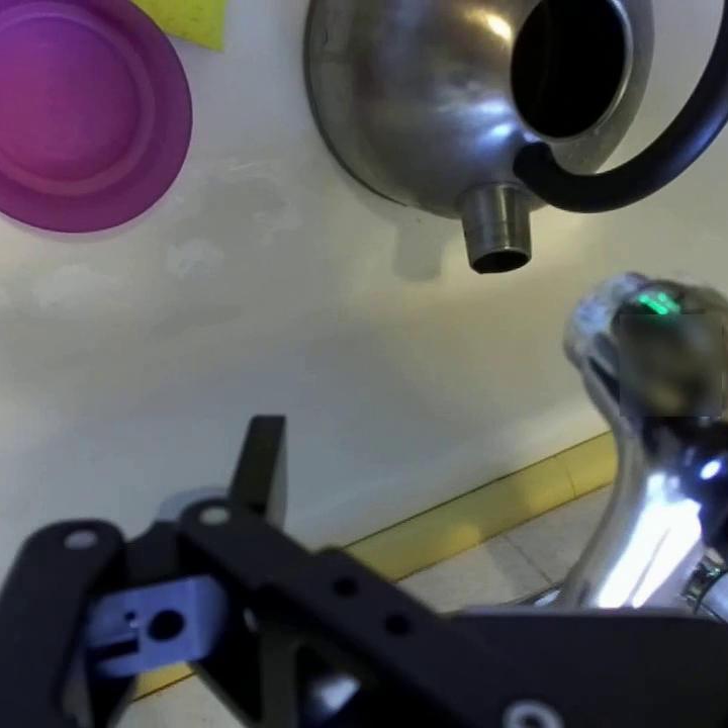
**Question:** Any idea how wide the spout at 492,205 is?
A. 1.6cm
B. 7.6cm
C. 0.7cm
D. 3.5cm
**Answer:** D

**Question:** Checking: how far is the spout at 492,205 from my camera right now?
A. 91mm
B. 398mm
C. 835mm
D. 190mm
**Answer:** B

